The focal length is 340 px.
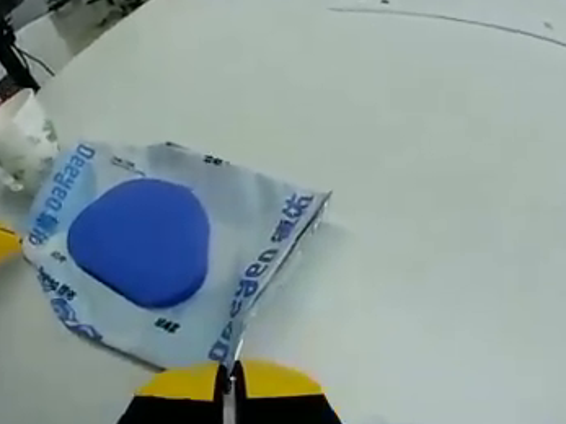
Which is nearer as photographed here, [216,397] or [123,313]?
[216,397]

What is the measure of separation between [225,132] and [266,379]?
0.608 feet

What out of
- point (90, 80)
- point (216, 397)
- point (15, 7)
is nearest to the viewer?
point (216, 397)

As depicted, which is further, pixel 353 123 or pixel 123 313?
pixel 353 123

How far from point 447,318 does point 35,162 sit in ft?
0.960

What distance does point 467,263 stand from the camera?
14.6cm

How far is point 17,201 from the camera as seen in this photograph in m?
0.262

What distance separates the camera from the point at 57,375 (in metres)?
0.148

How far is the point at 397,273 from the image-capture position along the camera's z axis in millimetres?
153

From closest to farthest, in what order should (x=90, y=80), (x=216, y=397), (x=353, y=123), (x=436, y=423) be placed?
1. (x=216, y=397)
2. (x=436, y=423)
3. (x=353, y=123)
4. (x=90, y=80)

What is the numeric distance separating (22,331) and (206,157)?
17.2 cm

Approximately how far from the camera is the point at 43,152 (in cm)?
22.2

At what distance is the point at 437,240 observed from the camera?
0.157 metres

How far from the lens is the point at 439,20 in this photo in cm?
28.3

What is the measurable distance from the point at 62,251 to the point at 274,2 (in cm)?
38.5

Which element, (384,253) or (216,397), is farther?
(384,253)

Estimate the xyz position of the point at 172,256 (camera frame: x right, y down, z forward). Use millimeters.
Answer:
(-57, 23, 170)

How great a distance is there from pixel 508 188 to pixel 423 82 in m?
0.107

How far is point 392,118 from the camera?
0.700 feet

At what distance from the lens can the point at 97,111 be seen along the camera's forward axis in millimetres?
322

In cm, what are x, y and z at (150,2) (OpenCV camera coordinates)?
(-25.7, -44.2, 58.4)

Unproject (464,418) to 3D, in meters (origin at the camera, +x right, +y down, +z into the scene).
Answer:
(0.077, 0.081, 0.107)

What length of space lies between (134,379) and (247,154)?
152mm
